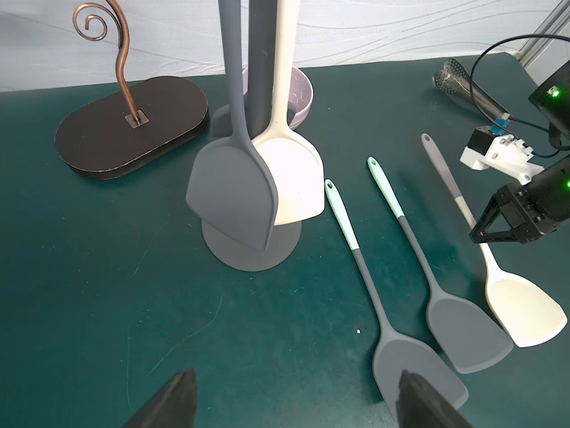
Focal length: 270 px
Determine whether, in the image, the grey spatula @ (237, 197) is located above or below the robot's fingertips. The grey spatula @ (237, 197) appears above the robot's fingertips in the image.
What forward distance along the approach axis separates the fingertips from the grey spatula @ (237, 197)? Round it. 17 cm or so.
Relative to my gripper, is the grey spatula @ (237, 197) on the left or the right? Left, that's it.
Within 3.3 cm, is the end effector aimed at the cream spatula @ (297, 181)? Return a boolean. True
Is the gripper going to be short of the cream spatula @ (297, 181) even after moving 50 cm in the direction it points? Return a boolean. False
